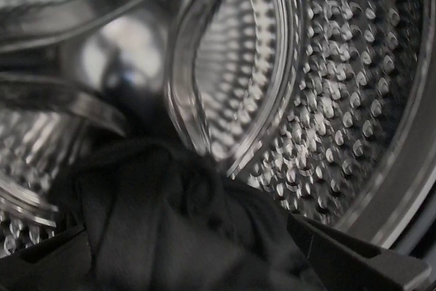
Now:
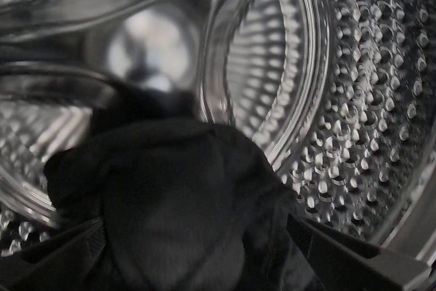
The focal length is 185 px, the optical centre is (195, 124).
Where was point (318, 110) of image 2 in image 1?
[288, 105]
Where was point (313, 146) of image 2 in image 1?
[282, 137]
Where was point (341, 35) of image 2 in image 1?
[313, 33]
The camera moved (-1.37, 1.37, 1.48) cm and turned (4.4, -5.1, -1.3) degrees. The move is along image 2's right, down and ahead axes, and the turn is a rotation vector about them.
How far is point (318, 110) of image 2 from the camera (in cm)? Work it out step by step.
In image 1: (288, 105)
Lens distortion: too large to triangulate
Estimated depth ≈ 26.0 cm
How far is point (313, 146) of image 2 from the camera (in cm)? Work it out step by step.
In image 1: (282, 137)
Lens distortion: too large to triangulate
Estimated depth ≈ 25.9 cm
